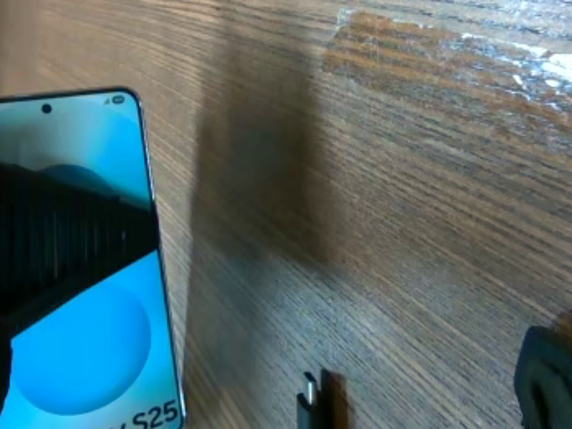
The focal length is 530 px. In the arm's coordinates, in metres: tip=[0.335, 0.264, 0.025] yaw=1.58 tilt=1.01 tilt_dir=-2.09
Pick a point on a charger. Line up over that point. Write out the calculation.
Charger: at (312, 411)
Where the gripper would land: (420, 312)
Offset right in the picture ≈ -0.032 m
Offset up in the picture ≈ -0.034 m
Picture right, in the arm's axes = (cos(yaw), sin(yaw)) = (cos(1.58), sin(1.58)) = (-0.009, 1.000)
Picture up, in the arm's axes = (-sin(yaw), cos(yaw)) = (-1.000, -0.009)
Move = offset right · picture right + offset up · picture up = -0.032 · (-0.009, 1.000) + (-0.034) · (-1.000, -0.009) = (0.034, -0.032) m
New position = tip + move = (0.335, 0.264) + (0.034, -0.032) = (0.369, 0.232) m
Distance to move = √(0.034² + (-0.032)²) = 0.047 m
Lined up to begin with (within 0.02 m)? 0.047 ≥ 0.02, so no
